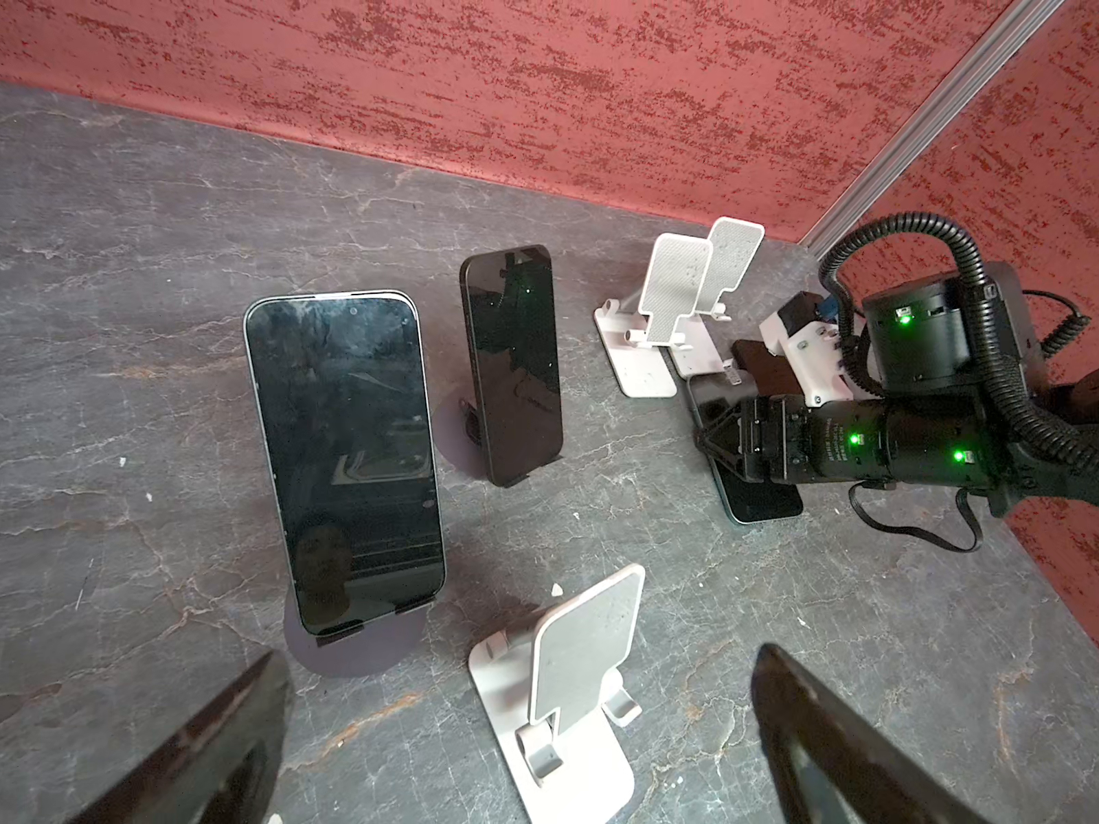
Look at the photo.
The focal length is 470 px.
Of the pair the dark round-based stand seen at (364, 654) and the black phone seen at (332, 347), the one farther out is the dark round-based stand.
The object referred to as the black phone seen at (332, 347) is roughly 14.5 centimetres long.
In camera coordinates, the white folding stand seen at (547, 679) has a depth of 20.9 centimetres.
